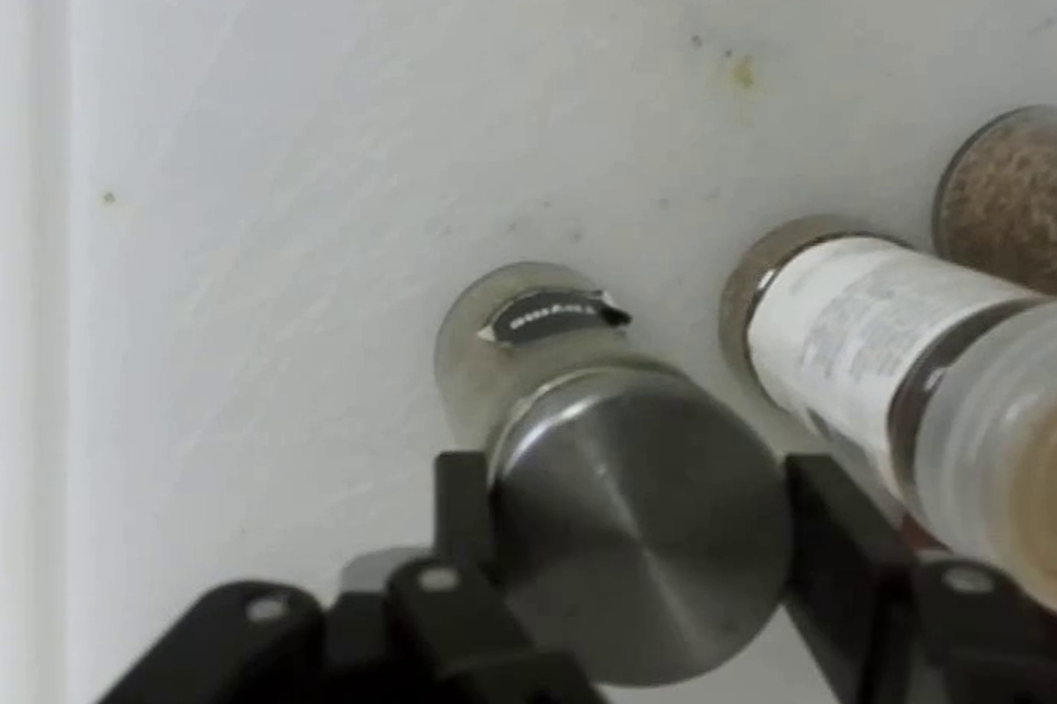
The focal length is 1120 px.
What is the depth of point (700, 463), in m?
0.157
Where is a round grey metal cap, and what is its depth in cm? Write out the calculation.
Location: (642, 503)
Endpoints: (627, 368), (660, 684)
Size in the image = sqrt((660 - 627)**2 + (684 - 368)**2) = 318 px
Real size ~ 4.5 cm
Distance = focal length * real size / size in the image = 1120 * 4.5 / 318 = 15.8 cm
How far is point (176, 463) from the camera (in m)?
0.258
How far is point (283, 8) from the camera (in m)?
0.226
